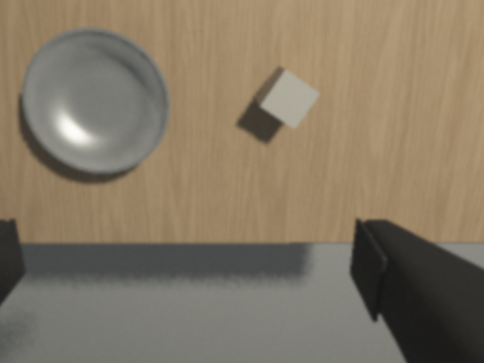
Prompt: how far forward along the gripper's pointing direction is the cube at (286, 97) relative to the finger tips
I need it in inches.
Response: Approximately 10.4 inches.

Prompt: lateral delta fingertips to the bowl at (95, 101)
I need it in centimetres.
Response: Estimate: 11.2 centimetres to the left.

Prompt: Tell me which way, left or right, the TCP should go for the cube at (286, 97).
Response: I'd say right.

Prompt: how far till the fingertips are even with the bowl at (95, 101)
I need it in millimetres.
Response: Around 291 millimetres to go.

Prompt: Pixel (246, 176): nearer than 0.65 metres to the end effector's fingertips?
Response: yes

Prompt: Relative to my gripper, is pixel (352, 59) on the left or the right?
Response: Right!

